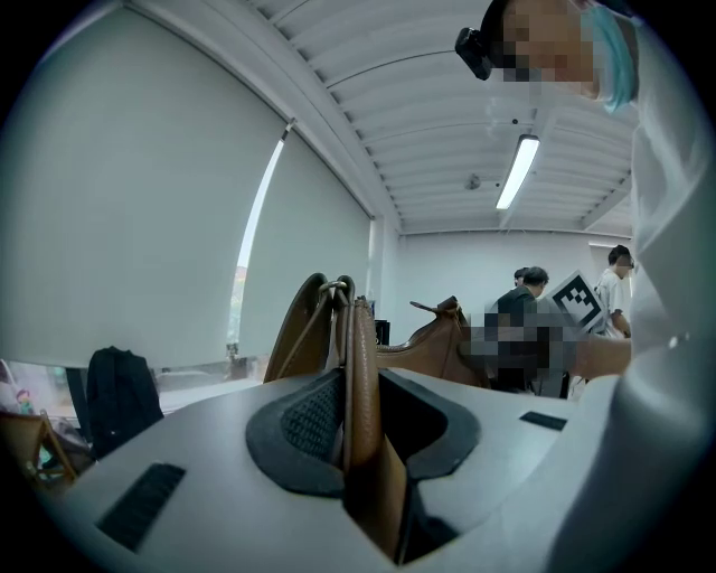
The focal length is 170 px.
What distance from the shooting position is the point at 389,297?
9.036 ft

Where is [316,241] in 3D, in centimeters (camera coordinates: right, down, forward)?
(-38.7, -39.1, 145.6)

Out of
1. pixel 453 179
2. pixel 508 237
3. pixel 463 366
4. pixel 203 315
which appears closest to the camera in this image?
pixel 463 366

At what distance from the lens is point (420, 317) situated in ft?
9.851

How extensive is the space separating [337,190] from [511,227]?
3068 mm

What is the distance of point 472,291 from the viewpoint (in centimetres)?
267.4

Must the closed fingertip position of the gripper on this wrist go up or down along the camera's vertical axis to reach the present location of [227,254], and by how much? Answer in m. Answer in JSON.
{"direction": "up", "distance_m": 0.221}

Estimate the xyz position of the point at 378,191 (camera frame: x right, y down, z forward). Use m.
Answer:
(0.280, -1.351, 2.259)

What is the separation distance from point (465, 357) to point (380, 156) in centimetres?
229.7

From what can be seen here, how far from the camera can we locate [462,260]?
2.847 m

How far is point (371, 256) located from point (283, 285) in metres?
1.648

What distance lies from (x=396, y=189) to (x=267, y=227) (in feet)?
6.926

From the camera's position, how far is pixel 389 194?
8.191ft

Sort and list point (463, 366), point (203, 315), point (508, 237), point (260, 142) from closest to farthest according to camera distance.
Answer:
point (463, 366) < point (203, 315) < point (260, 142) < point (508, 237)

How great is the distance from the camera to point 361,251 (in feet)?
7.604

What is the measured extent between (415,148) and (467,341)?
221.0cm

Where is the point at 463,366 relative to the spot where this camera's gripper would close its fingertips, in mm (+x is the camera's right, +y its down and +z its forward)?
(133, 57, 84)

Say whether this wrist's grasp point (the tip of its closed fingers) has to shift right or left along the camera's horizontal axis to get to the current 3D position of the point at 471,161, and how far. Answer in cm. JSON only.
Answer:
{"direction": "right", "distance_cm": 137.0}

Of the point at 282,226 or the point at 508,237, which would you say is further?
the point at 508,237

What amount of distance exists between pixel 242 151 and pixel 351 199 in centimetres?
147.1

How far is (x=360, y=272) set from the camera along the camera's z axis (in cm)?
226.5

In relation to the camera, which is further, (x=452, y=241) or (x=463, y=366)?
(x=452, y=241)

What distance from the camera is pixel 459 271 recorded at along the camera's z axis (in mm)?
2843

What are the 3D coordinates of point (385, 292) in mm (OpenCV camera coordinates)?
(398, 119, 2558)

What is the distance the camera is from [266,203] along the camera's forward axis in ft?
3.237

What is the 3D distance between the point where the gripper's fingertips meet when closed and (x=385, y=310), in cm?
249.4

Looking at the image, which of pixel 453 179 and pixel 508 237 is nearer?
pixel 453 179
